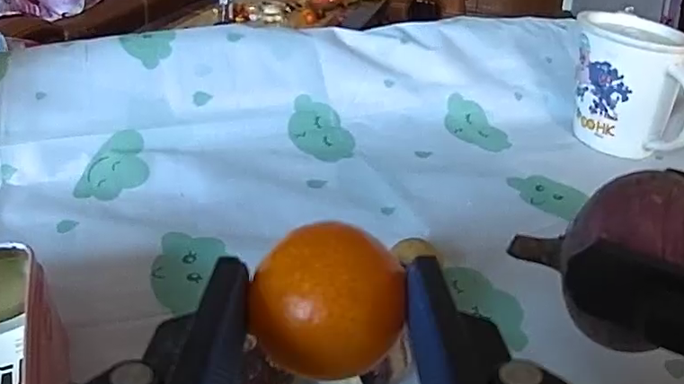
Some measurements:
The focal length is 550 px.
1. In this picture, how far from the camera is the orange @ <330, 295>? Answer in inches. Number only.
4.2
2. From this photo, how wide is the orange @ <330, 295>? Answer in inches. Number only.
1.3
